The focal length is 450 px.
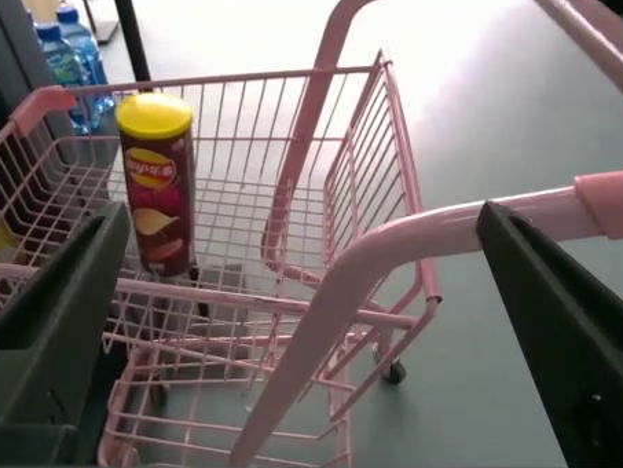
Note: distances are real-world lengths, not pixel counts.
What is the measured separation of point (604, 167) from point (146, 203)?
64.41 inches

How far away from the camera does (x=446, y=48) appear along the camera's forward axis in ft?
7.145

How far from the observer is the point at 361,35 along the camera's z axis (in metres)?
2.294

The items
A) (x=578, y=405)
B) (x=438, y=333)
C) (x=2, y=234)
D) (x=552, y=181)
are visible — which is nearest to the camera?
(x=578, y=405)

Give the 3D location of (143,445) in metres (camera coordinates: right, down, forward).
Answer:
(-0.327, 0.411, 0.854)

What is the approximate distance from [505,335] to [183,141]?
3.229 feet

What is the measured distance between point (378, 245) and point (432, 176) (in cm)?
138.7

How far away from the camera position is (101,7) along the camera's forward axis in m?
2.475

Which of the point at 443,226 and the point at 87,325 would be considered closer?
the point at 87,325

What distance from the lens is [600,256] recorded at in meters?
1.314

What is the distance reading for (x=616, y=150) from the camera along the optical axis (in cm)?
165.2

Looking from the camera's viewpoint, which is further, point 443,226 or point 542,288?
point 443,226

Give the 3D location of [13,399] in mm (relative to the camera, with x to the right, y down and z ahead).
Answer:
(-46, 26, 66)

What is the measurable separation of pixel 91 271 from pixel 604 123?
2.031 metres

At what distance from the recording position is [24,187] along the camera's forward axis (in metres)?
0.546

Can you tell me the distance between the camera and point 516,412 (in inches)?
39.95

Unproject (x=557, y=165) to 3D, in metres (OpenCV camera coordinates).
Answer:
(0.816, -0.228, 1.599)

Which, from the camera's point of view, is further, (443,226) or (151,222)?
(151,222)

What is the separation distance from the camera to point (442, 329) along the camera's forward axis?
113.0 centimetres

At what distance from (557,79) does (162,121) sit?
6.651 ft

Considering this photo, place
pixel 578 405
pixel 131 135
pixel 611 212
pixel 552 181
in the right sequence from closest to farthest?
pixel 578 405 → pixel 611 212 → pixel 131 135 → pixel 552 181

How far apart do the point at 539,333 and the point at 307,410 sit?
0.934 meters

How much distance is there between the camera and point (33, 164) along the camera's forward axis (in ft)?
1.836
